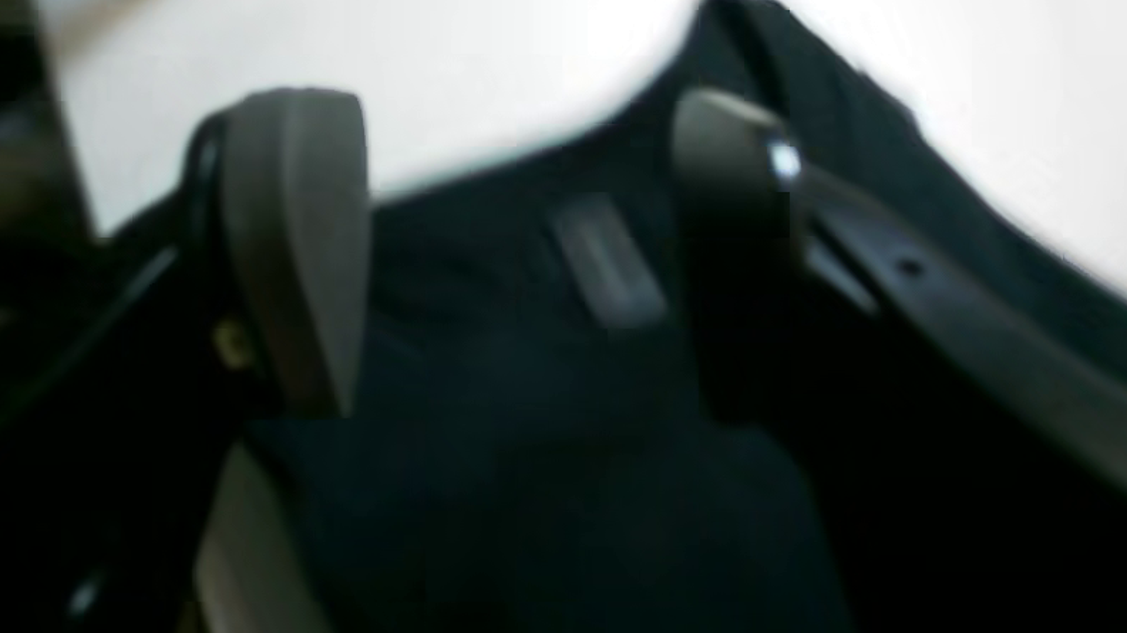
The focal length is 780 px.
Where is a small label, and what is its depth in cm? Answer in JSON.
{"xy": [608, 259], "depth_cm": 24.3}
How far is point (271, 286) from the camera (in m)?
0.084
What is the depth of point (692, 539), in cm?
20.7
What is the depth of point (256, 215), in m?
0.083
